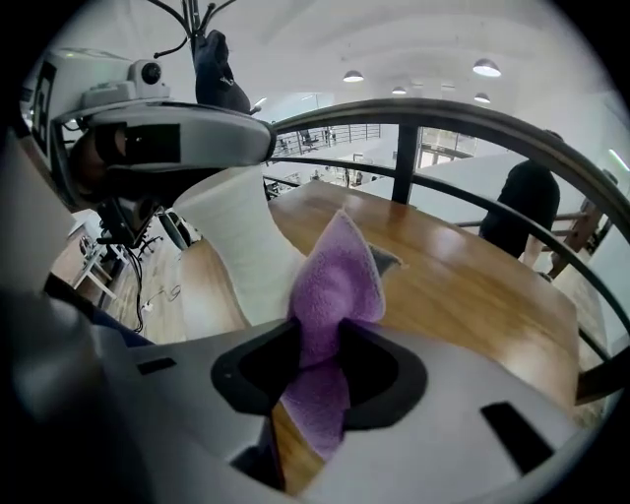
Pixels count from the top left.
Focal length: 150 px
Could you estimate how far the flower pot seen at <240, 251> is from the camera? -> 9.0 centimetres
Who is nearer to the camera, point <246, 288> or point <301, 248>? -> Point <246, 288>
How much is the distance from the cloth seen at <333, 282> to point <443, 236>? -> 32.9 centimetres
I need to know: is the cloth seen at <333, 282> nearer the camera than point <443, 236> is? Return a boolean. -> True
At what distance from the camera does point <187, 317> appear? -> 22.8 centimetres
